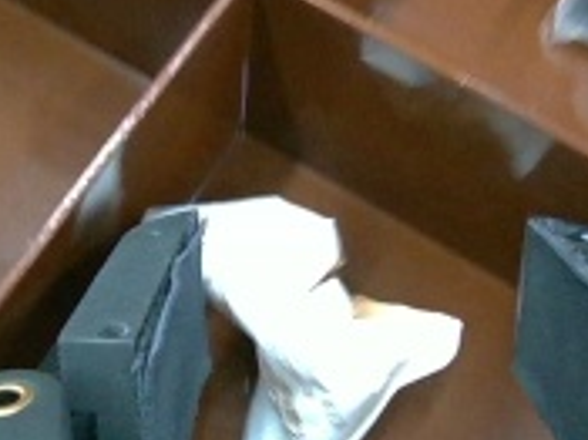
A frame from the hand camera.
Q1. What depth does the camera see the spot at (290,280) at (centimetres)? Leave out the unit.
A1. 10.5

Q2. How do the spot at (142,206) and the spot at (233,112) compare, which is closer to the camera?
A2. spot at (142,206)

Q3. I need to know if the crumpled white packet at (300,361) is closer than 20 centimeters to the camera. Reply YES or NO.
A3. YES.

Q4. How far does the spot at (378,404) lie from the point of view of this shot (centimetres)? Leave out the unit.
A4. 11.5

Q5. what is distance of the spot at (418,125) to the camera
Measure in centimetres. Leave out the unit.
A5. 11.2

